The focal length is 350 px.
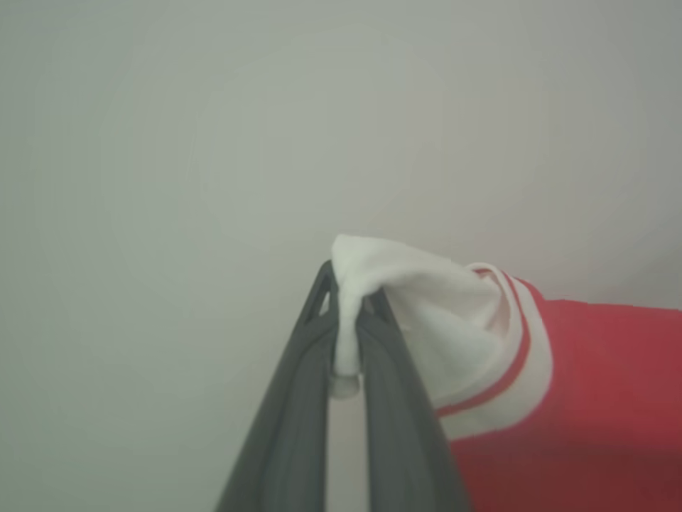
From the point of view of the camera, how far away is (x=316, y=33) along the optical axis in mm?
215

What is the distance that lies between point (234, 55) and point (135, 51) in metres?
0.060

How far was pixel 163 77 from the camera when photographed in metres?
0.216

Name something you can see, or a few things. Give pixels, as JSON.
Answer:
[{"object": "garment", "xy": [630, 398]}]

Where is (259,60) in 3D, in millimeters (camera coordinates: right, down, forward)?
(-52, -125, 218)

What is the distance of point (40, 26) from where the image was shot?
0.202 metres

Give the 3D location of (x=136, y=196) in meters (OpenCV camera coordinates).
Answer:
(-0.137, -0.040, 0.234)

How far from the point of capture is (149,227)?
242 millimetres

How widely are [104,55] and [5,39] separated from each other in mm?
57

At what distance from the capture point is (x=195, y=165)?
23.4cm

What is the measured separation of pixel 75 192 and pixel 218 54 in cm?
13.0

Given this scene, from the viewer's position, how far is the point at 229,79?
22.0cm

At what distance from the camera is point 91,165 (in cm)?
22.6

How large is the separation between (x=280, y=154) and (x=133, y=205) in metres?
0.104

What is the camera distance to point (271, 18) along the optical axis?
21.1 cm
